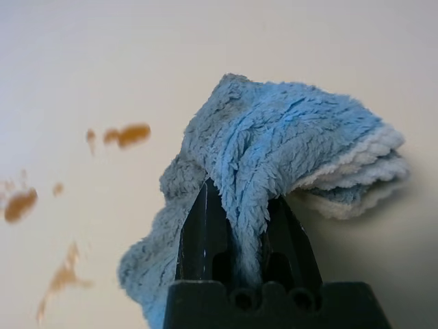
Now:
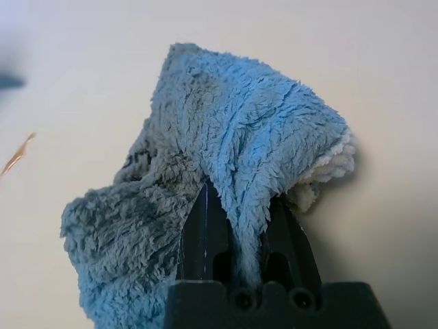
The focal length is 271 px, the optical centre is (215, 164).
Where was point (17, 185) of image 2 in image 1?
out of view
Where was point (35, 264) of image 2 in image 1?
out of view
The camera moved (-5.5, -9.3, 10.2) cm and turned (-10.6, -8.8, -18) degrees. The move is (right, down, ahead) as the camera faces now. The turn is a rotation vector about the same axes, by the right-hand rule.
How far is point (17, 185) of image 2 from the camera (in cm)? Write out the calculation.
Same point in image 1: out of view, so can't triangulate
Depth ≈ 21.4 cm
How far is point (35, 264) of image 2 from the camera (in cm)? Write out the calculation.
Same point in image 1: out of view, so can't triangulate
Depth ≈ 16.9 cm
